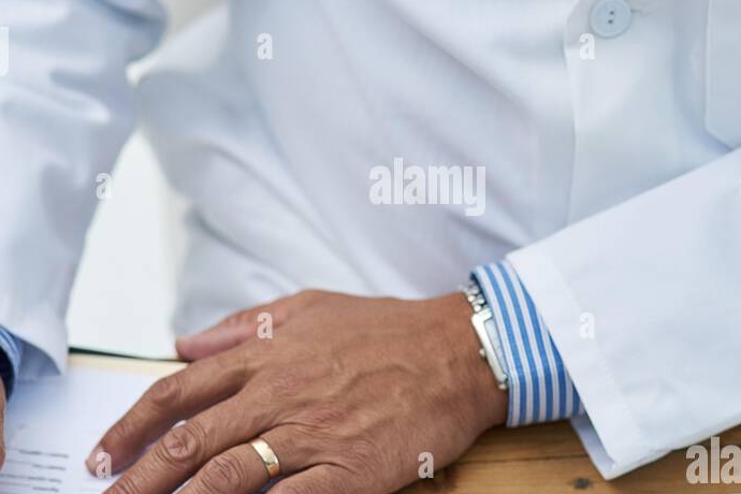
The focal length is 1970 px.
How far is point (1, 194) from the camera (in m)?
0.902
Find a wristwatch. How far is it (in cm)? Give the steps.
Pixel: (487, 333)
Edge pixels: (470, 280), (505, 389)
Size in pixels = √((505 − 470)² + (389 − 280)²) = 114 px
Real size ≈ 5.2 cm
Depth = focal length × real size ÷ size in pixels = 1970 × 5.2 ÷ 114 = 89.9 cm
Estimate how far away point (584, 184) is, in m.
0.942
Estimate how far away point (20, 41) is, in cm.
92.8
